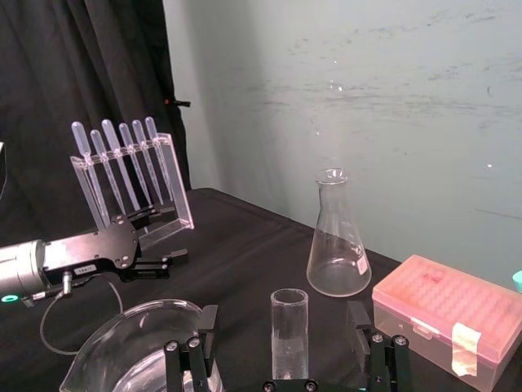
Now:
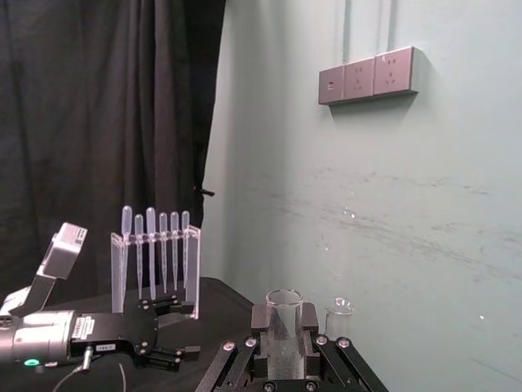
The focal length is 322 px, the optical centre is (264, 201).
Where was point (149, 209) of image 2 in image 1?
[104, 122]
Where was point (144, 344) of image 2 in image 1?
[125, 258]
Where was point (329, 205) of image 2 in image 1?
[313, 83]
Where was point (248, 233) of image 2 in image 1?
[235, 137]
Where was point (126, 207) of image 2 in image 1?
[74, 124]
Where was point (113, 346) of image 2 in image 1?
[93, 267]
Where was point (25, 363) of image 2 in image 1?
[3, 300]
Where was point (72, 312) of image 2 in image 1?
[35, 242]
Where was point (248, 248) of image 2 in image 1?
[238, 153]
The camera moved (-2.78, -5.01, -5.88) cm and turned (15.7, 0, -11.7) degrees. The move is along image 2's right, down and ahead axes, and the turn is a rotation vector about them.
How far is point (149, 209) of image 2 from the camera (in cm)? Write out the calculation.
Same point in image 1: (104, 122)
Lens distortion: small
Without the rotation = (104, 122) rotated by (-15.7, 0, 11.7) degrees = (120, 182)
Parallax in x = 120 - 149 = -29 px
Pixels from centre = 120 - 264 = -144 px
Depth = (focal length * move right - pixels from centre * move ahead) / parallax = (322 * (-2.78) - (-144) * (-5.88)) / (-29) = (-895.16 - 846.72) / (-29) = -1741.88 / (-29) = 60.1 cm
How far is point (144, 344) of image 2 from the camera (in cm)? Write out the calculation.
Same point in image 1: (125, 258)
Lens distortion: small
Without the rotation = (125, 258) rotated by (-15.7, 0, 11.7) degrees = (95, 322)
Parallax in x = 95 - 144 = -49 px
Pixels from centre = 95 - 264 = -169 px
Depth = (focal length * move right - pixels from centre * move ahead) / parallax = (322 * (-2.78) - (-169) * (-5.88)) / (-49) = (-895.16 - 993.72) / (-49) = -1888.88 / (-49) = 38.5 cm
